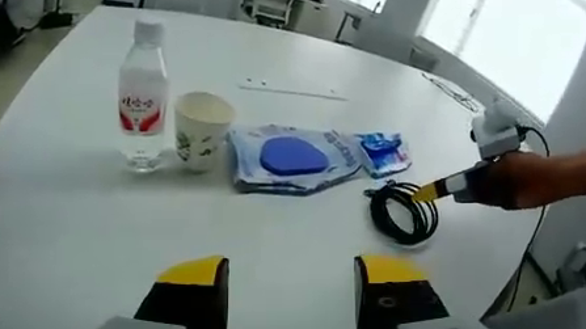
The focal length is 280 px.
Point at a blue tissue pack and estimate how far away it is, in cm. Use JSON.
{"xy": [384, 151], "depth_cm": 49.4}
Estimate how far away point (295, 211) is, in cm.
33.1
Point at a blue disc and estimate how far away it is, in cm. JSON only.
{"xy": [291, 155], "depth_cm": 40.3}
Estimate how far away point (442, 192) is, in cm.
34.3
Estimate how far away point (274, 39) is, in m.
0.957
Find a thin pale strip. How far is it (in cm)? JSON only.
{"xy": [287, 91], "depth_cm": 61.6}
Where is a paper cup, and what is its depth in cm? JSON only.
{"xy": [203, 131], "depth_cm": 29.2}
